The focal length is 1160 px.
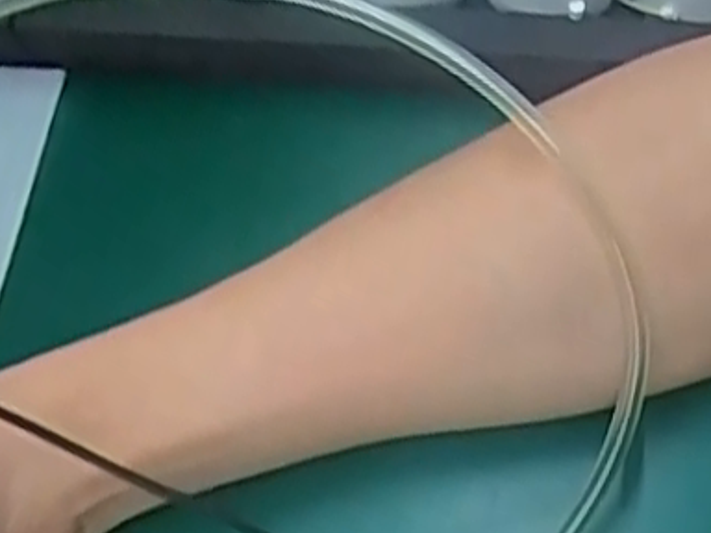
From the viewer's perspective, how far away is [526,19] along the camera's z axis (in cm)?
37.7

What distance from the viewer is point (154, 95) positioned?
422mm

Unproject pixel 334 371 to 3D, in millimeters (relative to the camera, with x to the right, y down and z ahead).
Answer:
(-5, 27, 300)

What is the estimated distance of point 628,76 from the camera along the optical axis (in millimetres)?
299

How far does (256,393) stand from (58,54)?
0.570 ft

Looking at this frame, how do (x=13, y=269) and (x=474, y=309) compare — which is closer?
(x=474, y=309)

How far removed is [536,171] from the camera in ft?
0.970

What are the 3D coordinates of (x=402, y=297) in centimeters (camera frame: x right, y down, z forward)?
(1.2, 0.8, 29.5)

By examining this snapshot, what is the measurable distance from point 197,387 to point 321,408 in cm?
3.2

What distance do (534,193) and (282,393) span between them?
0.083 m

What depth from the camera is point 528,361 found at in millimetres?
300

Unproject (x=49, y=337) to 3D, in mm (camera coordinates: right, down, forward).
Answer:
(-98, 23, 395)

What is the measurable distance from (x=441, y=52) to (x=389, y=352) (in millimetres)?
78

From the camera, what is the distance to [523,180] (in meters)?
0.297

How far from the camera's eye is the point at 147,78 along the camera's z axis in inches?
16.46

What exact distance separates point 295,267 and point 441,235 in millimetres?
40

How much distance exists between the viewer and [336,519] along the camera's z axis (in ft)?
1.074

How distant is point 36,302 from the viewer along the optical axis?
0.396 meters

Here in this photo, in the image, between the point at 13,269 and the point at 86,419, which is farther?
the point at 13,269

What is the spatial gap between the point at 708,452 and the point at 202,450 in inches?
5.47
